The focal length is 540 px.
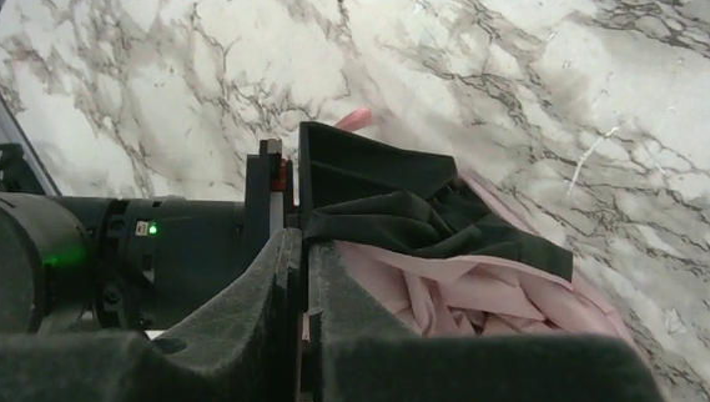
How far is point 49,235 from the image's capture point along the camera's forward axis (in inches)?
6.14

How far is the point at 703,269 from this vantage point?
0.818 ft

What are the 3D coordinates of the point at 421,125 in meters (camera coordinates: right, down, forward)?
(0.038, -0.044, 0.313)

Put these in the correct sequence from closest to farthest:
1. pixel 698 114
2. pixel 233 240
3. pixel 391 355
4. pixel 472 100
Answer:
pixel 391 355
pixel 233 240
pixel 698 114
pixel 472 100

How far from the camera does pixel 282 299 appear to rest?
0.370 feet

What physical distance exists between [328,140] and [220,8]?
20.1 cm

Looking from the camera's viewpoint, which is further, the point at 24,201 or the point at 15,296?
the point at 24,201

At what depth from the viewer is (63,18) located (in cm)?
48.5

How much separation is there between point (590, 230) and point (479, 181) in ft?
0.195

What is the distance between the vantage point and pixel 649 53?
0.848 ft

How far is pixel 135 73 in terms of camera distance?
43.3cm

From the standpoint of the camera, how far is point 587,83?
0.271 meters

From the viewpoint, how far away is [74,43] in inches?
18.71

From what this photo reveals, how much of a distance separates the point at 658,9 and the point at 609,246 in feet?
0.375

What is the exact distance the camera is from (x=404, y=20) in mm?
318

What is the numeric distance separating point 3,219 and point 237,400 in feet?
0.354

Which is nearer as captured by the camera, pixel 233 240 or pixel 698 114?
pixel 233 240

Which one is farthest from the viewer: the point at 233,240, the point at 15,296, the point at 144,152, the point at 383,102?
the point at 144,152

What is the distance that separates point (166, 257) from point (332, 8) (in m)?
0.205

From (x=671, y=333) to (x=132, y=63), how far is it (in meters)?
0.413

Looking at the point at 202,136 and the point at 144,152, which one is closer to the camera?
the point at 202,136

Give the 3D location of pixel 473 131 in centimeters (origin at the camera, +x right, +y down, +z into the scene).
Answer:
(6.4, -3.8, 29.8)

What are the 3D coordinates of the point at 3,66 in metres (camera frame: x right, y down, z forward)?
(-0.367, -0.139, 0.534)
